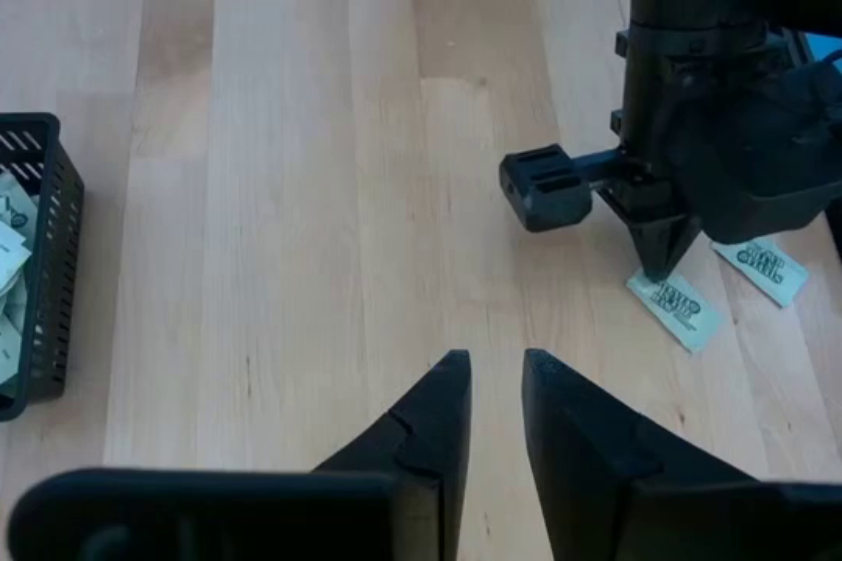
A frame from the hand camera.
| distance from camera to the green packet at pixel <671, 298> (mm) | 321 |
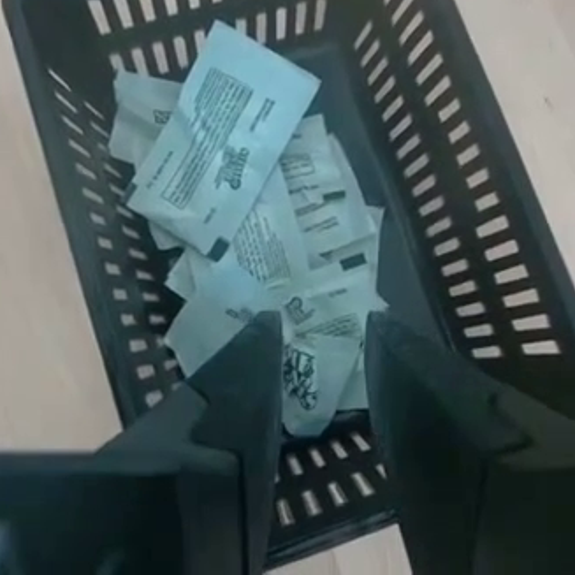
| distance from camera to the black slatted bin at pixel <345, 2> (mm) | 185 |
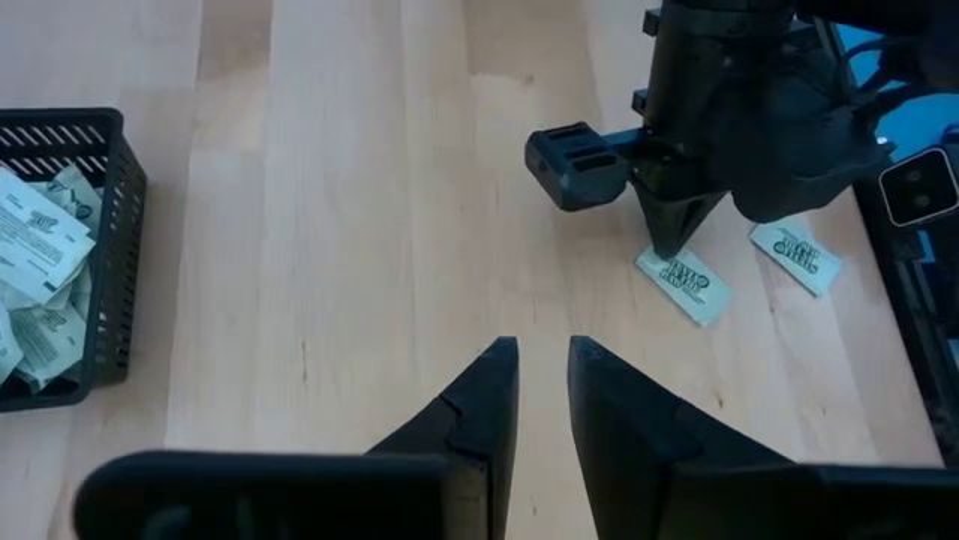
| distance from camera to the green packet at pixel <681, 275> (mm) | 322 |
